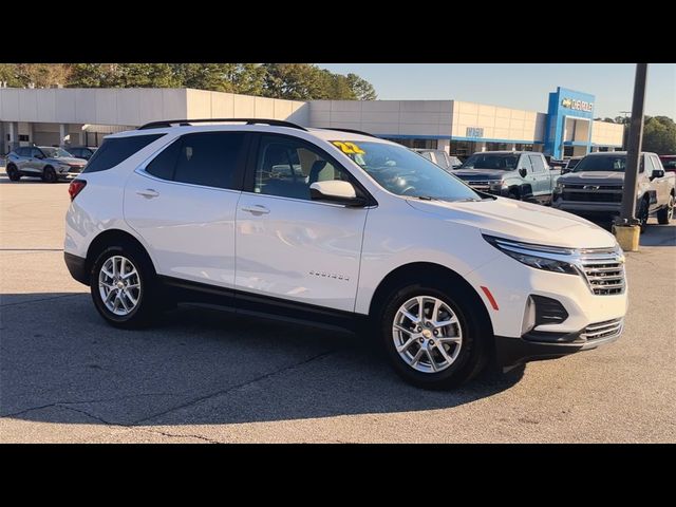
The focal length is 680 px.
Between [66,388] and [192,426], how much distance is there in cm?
123

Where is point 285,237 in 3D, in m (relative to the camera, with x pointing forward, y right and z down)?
(5.62, -0.43, -0.13)

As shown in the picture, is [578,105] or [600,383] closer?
[600,383]

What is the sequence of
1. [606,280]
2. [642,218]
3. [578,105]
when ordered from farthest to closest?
[578,105], [642,218], [606,280]

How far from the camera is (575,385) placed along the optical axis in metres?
5.39

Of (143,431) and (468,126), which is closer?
(143,431)

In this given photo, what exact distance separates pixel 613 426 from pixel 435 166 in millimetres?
2983

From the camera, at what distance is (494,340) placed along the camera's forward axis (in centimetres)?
486

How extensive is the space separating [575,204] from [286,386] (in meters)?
12.7

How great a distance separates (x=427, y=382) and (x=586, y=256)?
4.86 feet

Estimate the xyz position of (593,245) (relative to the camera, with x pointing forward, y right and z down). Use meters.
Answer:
(5.03, 1.88, -0.06)

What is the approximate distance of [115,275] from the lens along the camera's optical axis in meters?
6.59

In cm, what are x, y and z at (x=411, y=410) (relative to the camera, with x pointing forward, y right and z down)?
(474, 51, 109)

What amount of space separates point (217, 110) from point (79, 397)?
4819 cm

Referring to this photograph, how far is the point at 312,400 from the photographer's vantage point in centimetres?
487

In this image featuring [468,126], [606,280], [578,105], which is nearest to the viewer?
[606,280]

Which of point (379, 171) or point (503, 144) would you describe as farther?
point (503, 144)

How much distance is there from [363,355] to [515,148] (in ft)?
219

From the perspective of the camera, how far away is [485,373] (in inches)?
221

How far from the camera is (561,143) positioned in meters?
68.5

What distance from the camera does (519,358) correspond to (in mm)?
4859

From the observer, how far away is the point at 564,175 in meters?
16.7

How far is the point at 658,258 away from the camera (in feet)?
41.3
